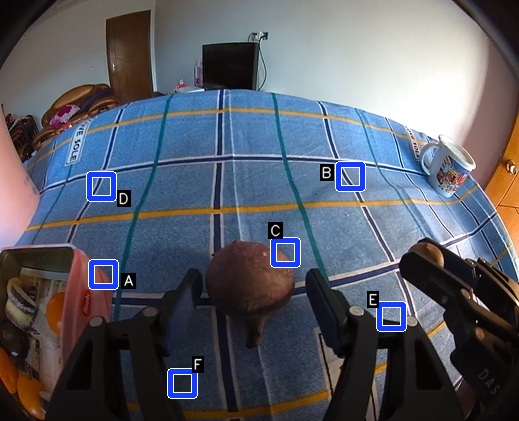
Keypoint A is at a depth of 110 mm.
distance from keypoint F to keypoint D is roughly 223 mm
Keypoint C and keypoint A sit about 141 mm from each other.
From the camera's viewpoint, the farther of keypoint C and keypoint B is keypoint B.
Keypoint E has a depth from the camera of 116 mm.
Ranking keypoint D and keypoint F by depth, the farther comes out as keypoint D.
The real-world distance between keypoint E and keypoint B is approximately 177 mm.
